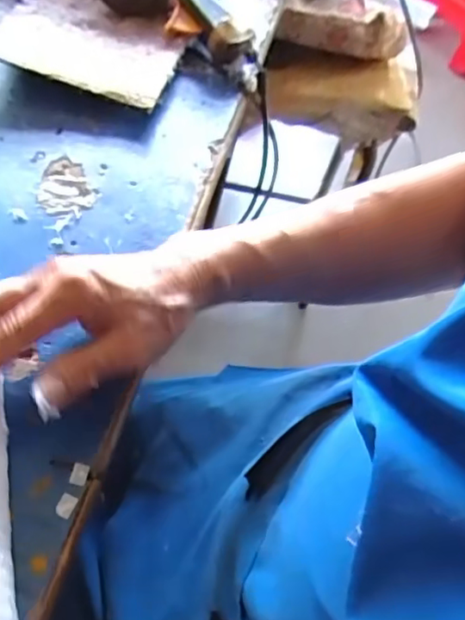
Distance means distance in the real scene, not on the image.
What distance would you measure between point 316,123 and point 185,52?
1.619 feet

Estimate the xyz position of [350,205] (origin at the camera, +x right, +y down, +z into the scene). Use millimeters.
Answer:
(63, -54, 368)

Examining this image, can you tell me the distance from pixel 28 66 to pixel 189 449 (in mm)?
328

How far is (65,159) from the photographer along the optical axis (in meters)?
0.428

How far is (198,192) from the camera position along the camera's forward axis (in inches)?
17.13

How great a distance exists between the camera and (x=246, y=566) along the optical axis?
0.262 metres

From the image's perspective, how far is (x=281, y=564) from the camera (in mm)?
242

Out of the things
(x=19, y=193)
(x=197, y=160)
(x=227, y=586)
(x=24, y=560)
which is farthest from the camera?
(x=197, y=160)

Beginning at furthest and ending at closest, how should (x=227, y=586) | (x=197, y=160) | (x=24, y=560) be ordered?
(x=197, y=160) → (x=227, y=586) → (x=24, y=560)

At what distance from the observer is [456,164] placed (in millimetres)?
387

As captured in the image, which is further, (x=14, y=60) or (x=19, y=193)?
(x=14, y=60)

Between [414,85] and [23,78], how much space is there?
73.6 centimetres

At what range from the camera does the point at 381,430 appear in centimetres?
17.9

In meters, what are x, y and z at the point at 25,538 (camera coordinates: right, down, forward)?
(-0.101, 0.112, 0.239)

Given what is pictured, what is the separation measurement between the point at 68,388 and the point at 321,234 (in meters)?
0.173

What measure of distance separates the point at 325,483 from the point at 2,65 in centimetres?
40.9

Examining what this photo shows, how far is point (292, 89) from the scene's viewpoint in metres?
0.975

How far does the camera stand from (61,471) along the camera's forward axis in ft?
0.868

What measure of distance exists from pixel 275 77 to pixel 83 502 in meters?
0.846

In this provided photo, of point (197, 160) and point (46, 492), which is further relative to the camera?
point (197, 160)

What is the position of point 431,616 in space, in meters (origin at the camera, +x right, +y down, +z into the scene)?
(0.053, 0.083, 0.145)

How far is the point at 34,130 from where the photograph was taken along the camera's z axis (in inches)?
17.29
